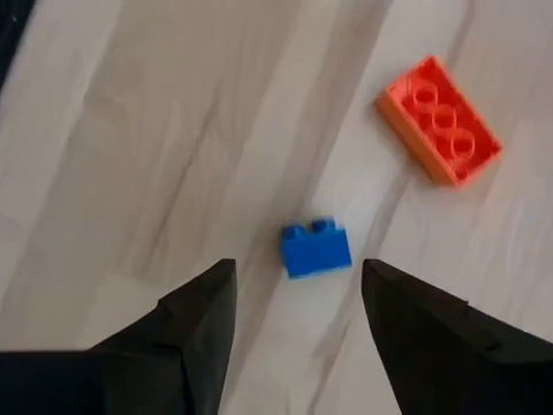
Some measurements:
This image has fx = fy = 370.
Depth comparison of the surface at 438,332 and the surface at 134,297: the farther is the surface at 134,297.
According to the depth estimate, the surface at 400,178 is 217 mm from the camera.
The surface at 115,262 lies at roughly 209 mm from the camera.
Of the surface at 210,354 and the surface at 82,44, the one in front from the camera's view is the surface at 210,354.
